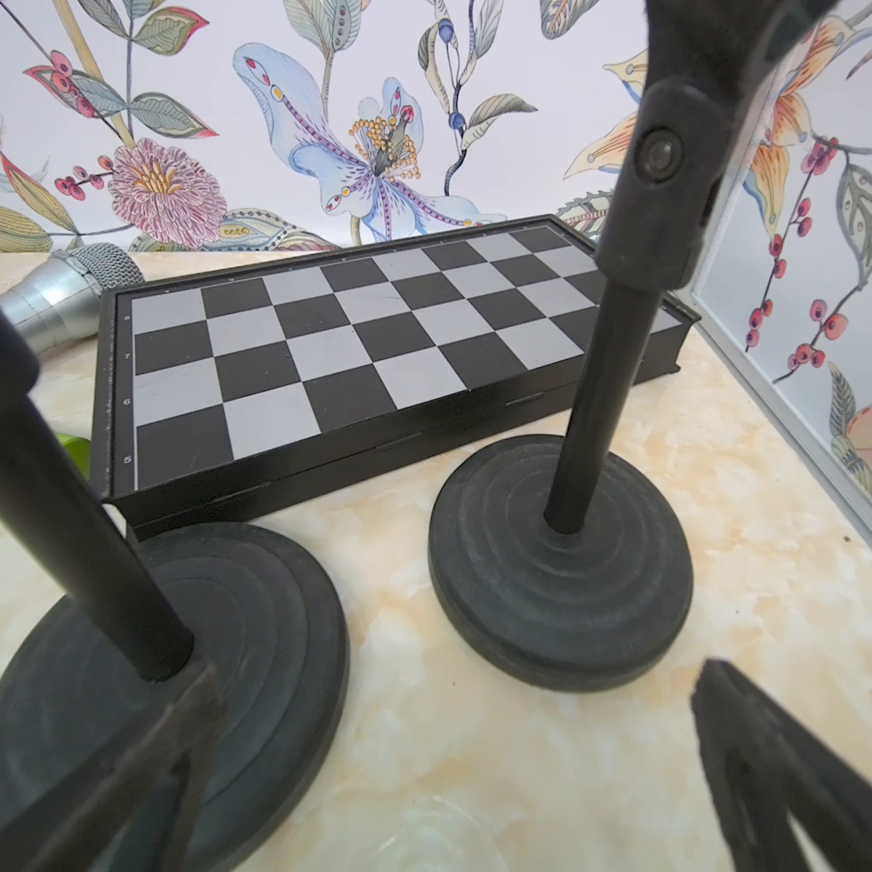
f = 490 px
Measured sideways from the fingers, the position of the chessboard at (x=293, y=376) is 8.5 cm left.
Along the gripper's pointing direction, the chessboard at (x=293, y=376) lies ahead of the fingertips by 16.6 cm.
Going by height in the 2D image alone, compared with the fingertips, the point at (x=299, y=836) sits lower.
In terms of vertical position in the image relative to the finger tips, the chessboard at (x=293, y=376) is further up.
